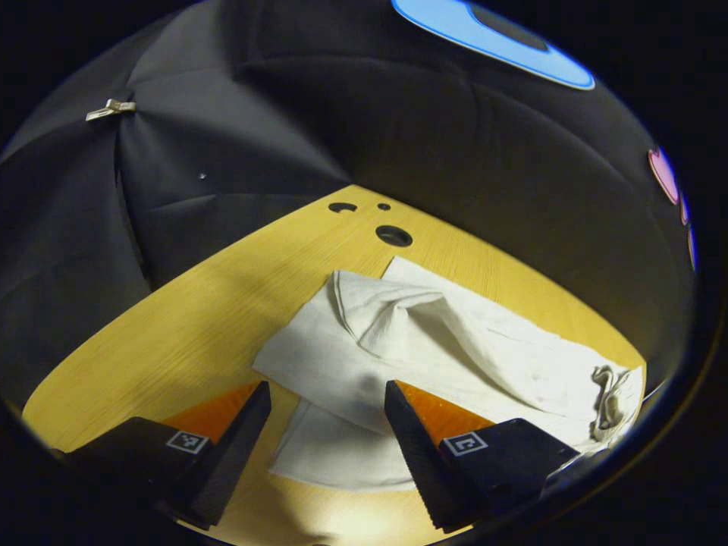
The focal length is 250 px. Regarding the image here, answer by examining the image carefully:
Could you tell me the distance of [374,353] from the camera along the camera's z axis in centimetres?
18.0

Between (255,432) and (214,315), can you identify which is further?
(214,315)

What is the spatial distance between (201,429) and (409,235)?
1.136 feet

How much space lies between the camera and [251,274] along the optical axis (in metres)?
0.218

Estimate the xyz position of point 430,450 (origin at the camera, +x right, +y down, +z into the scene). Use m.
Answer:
(0.030, 0.079, 0.069)

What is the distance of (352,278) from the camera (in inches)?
8.40

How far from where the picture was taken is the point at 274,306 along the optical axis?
0.646ft

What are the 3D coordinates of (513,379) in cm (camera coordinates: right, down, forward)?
(14.8, 11.2, 17.9)

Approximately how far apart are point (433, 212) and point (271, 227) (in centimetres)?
28.5

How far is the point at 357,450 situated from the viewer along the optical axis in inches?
4.72

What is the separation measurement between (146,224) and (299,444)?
1.765 feet

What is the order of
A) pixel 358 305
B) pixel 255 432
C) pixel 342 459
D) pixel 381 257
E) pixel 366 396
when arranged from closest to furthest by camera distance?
pixel 255 432
pixel 342 459
pixel 366 396
pixel 358 305
pixel 381 257

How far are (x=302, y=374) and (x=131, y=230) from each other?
51.4 centimetres

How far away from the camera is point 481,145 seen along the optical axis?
268 mm

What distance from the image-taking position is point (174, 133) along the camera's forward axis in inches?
10.86

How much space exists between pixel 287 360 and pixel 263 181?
1.345 feet

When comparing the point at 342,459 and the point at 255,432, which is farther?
the point at 342,459

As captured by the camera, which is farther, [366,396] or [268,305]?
[268,305]

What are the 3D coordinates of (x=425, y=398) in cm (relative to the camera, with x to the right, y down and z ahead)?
(3.7, 7.9, 11.8)

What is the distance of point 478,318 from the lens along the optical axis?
0.243 meters

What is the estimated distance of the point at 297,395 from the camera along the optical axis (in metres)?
0.144

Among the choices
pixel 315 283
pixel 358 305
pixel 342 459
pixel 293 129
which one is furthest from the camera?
pixel 293 129

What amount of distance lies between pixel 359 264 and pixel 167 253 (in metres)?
0.458
